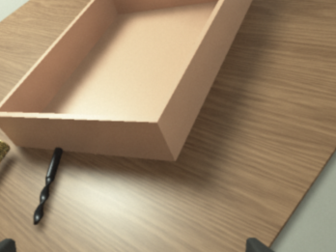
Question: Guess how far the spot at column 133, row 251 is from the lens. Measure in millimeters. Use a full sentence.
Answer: From where the picture was taken, the spot at column 133, row 251 is about 172 mm away.

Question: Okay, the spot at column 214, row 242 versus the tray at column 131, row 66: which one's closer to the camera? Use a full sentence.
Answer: Looking at the spot at column 214, row 242 and the tray at column 131, row 66, the camera sits closer to the spot at column 214, row 242.

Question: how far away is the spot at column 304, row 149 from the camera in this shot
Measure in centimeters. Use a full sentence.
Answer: The spot at column 304, row 149 is at a depth of 18.4 cm.

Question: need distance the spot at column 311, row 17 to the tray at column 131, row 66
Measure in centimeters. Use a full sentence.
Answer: Measured point to point, the spot at column 311, row 17 and the tray at column 131, row 66 are 12.8 cm apart.

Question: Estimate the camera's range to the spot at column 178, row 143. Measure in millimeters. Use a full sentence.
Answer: The spot at column 178, row 143 is at a depth of 208 mm.

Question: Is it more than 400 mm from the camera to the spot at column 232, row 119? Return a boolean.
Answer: false

